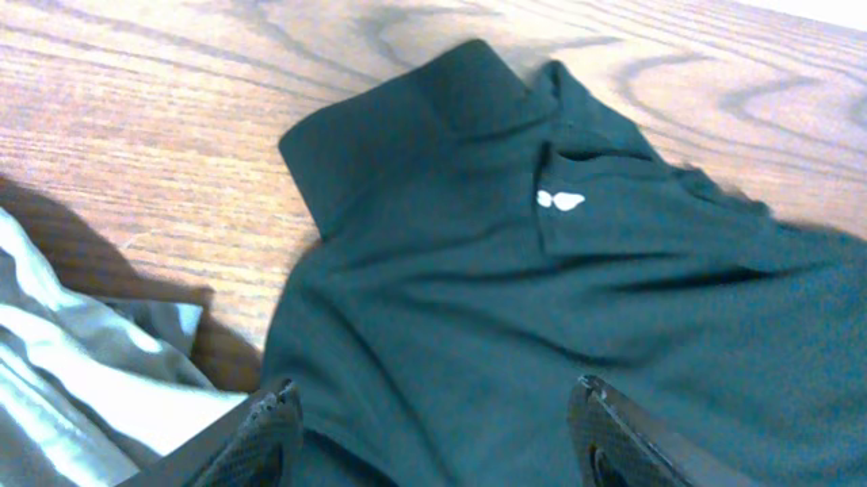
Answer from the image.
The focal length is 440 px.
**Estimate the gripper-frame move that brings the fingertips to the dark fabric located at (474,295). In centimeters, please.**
2.6cm right, 9.1cm down, 18.3cm forward

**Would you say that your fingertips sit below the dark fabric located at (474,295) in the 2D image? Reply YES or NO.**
YES

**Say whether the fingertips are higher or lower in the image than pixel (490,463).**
higher

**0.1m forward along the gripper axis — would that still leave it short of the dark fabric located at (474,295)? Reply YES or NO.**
YES

